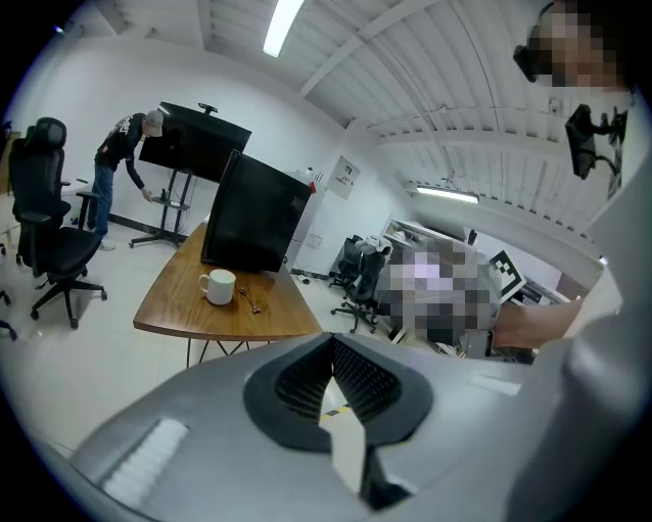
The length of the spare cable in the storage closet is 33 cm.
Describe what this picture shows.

A wide-angle view past a gripper shows a white room with a wooden table holding a mug and a black screen, office chairs, and a person in a cap bending near a large display on a stand.

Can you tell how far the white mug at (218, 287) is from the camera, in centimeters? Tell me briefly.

41 cm from the camera.

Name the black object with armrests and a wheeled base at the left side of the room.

An office chair

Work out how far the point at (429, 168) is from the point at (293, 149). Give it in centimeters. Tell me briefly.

About 252 cm apart.

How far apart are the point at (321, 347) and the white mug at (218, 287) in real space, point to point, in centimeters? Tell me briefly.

Around 45 cm.

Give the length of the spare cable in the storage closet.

33 cm

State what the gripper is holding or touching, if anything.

The gripper isn't holding or touching anything.

